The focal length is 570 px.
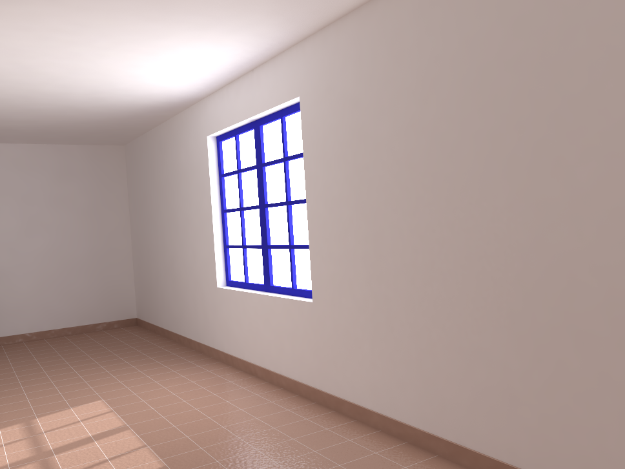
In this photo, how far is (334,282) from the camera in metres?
3.75

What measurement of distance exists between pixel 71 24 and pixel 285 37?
51.6 inches

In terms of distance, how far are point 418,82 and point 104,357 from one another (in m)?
4.56

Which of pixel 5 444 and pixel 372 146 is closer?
pixel 372 146

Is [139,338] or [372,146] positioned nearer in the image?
[372,146]

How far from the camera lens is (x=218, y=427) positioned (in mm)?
3641

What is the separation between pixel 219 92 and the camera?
5103 millimetres

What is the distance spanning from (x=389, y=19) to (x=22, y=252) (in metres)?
5.98

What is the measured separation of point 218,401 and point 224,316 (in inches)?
49.0

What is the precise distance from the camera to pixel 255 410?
3937 millimetres

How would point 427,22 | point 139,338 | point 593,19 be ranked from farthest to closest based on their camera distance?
1. point 139,338
2. point 427,22
3. point 593,19

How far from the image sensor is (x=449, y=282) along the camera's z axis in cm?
287

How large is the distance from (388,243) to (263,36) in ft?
5.30

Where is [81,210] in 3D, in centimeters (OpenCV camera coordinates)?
(-307, -31, 765)

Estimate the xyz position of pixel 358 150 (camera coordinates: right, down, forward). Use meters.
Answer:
(0.28, -0.51, 3.43)

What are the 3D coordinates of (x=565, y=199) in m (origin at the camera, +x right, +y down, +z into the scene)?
(1.02, -0.14, 2.30)

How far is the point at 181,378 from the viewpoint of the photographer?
4.94 metres

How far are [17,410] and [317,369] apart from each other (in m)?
2.30

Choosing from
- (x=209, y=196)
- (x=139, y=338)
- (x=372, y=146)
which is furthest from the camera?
(x=139, y=338)

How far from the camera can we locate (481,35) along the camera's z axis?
260 cm

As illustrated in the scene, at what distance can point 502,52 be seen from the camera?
2509 mm

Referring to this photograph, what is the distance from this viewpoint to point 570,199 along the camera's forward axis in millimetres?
2276
